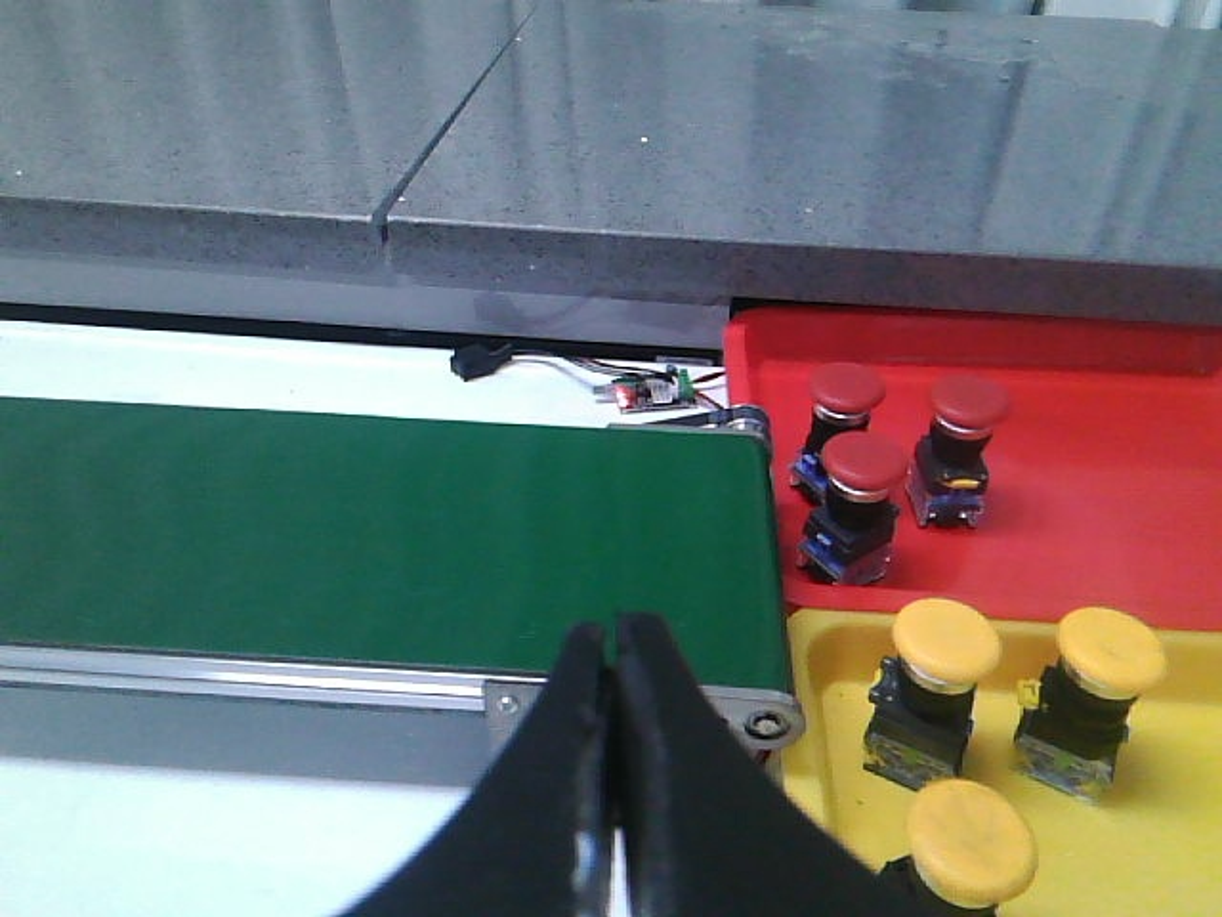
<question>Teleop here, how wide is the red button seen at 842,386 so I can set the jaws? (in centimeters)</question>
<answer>3.5 centimeters</answer>
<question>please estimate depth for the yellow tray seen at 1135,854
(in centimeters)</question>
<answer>35.4 centimeters</answer>
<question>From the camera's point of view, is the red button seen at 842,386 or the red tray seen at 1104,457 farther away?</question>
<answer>the red tray</answer>
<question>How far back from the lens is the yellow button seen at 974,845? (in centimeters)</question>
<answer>28.0 centimeters</answer>
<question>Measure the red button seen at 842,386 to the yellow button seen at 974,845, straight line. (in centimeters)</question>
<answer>23.5 centimeters</answer>
